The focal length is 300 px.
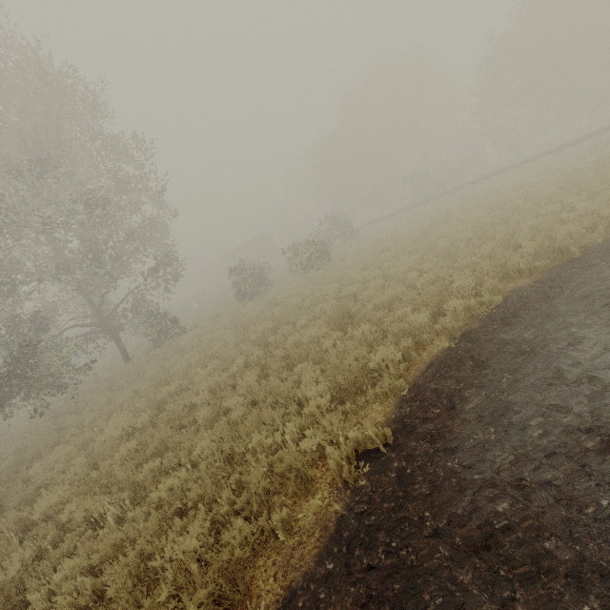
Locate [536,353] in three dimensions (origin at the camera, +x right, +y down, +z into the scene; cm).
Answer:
(366, 76, 484)

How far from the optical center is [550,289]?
6.34 metres

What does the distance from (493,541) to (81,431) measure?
11.8 m

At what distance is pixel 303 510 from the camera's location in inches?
157

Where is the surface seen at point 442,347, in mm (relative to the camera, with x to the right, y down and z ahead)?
(2753, 848, 6098)

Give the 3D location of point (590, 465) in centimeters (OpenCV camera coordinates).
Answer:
(286, 161, 305)

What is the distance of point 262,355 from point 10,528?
6.39m

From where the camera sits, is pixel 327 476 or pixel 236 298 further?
pixel 236 298

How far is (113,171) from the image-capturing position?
695 inches

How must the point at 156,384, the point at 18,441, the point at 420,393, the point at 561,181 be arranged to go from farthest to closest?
the point at 18,441
the point at 561,181
the point at 156,384
the point at 420,393

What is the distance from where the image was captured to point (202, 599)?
2.86 m

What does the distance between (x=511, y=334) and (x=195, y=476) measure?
600cm

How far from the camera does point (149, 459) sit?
6.50 meters

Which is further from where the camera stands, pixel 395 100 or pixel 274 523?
pixel 395 100

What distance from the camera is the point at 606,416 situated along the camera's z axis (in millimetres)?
3441

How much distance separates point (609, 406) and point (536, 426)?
802 millimetres

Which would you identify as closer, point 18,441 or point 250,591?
point 250,591

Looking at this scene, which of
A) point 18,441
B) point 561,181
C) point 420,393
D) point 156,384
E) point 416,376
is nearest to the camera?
point 420,393

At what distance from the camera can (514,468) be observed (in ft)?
11.0

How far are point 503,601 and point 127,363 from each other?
20455mm

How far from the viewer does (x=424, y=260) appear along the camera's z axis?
11.2 metres
